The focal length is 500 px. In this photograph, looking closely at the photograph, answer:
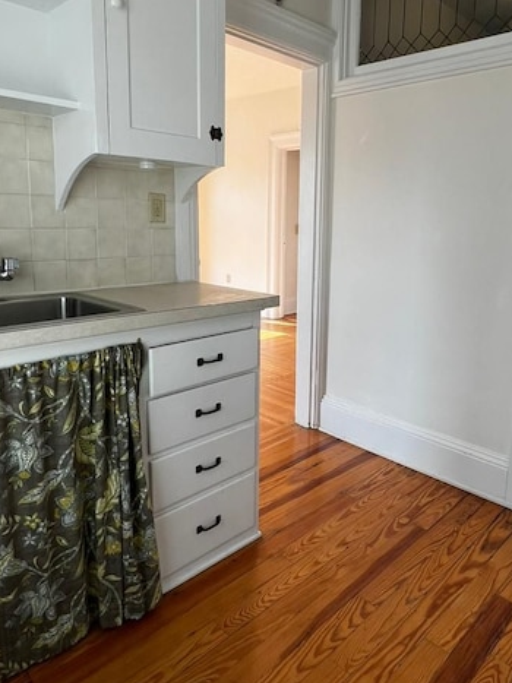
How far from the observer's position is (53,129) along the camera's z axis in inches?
68.4

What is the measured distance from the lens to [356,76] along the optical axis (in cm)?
248

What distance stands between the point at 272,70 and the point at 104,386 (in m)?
4.24

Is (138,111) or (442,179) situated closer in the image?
(138,111)

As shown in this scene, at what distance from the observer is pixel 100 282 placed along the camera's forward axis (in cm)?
199

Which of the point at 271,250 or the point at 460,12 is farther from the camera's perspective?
the point at 271,250

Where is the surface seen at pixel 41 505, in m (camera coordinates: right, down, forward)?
(-0.55, 0.41, 1.41)

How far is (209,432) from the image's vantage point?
179cm

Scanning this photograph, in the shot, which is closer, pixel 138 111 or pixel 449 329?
pixel 138 111

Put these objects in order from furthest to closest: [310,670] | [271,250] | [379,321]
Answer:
[271,250] > [379,321] > [310,670]

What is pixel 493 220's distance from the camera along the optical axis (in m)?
2.09

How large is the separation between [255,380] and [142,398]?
458mm

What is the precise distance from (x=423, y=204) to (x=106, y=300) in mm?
1538

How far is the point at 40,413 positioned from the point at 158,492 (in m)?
0.51

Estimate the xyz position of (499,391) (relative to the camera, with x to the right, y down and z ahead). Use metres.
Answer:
(1.10, 0.21, 2.21)

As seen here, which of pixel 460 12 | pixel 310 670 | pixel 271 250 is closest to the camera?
pixel 310 670

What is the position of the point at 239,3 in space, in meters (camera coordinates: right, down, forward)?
(-0.07, -1.47, 2.06)

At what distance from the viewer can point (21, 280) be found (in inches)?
70.7

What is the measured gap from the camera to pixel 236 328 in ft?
5.79

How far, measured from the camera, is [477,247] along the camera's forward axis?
217cm

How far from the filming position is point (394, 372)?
8.60 feet

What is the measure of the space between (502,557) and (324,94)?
2336mm

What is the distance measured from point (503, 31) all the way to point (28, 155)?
1.97 m
